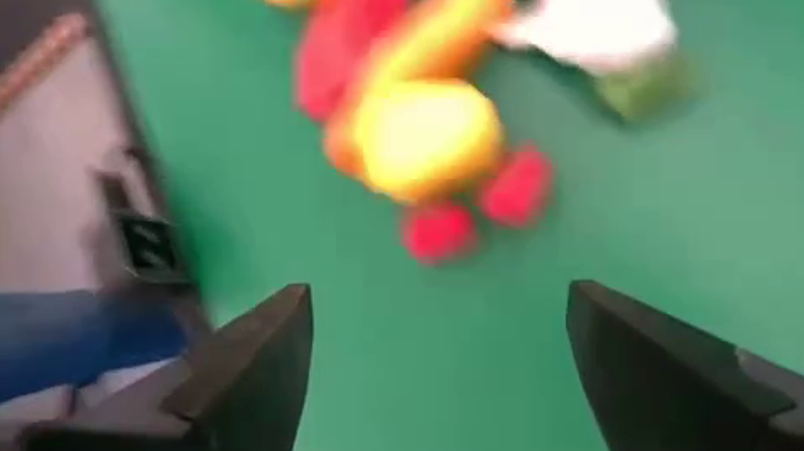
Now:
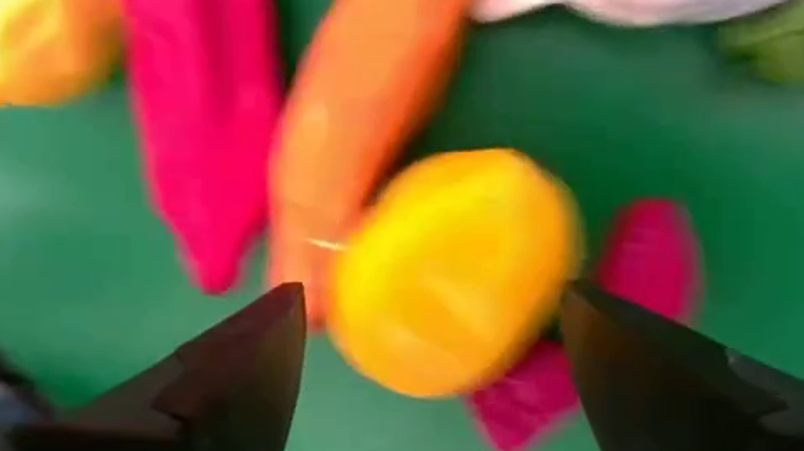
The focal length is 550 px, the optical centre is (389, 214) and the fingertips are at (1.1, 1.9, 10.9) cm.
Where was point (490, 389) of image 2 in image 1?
[417, 209]
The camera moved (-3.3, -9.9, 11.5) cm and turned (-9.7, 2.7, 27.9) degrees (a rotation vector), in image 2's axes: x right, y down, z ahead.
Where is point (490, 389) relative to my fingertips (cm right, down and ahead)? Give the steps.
In image 1: (417, 209)
Lens distortion: small
Corrected for the turn = (417, 209) rotated by (9.7, -2.7, -27.9) degrees = (364, 112)
Disparity in y = 112 − 389 = -277 px
Pixels from centre = 112 − 214 = -102 px
Depth = (focal length × move down − pixels from centre × move ahead) ÷ disparity = (550 × (-9.9) − (-102) × 11.5) ÷ (-277) = (-5445 − (-1173)) ÷ (-277) = -4272 ÷ (-277) = 15.4 cm
Right of the camera = (x − centre x) × depth ÷ focal length = (490 − 389) × 15.4 ÷ 550 = 2.8 cm
Down from the camera = (y − centre y) × depth ÷ focal length = (389 − 214) × 15.4 ÷ 550 = 4.9 cm
From the fingertips = (right, down, depth) − fingertips = (2.8, 4.9, 15.4) − (1.1, 1.9, 10.9) = (1.7, 3.0, 4.5) cm
Would the fingertips close on that exact spot? no
